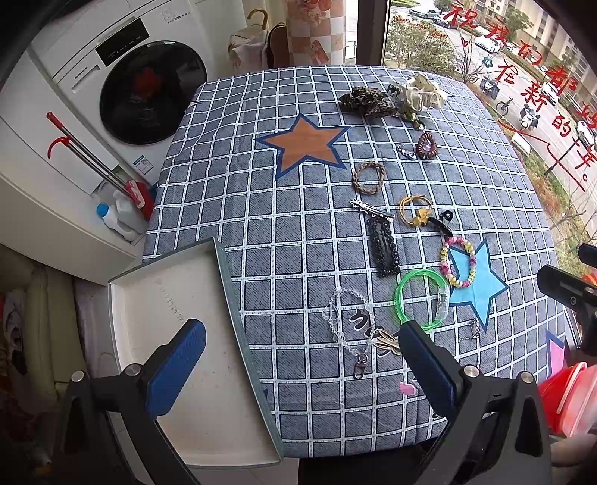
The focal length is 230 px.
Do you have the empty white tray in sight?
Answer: yes
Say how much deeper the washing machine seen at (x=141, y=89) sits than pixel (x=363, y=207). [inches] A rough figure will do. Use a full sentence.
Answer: The offset in depth of the washing machine seen at (x=141, y=89) relative to pixel (x=363, y=207) is 11 in.
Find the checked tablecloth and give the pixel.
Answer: (x=298, y=238)
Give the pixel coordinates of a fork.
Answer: The camera can't see the fork from here.
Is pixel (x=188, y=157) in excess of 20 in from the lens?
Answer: no
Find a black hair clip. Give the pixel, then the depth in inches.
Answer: (x=382, y=246), 11 in
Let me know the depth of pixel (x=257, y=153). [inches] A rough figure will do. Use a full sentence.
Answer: As far as I can tell, pixel (x=257, y=153) is 14 in from the camera.
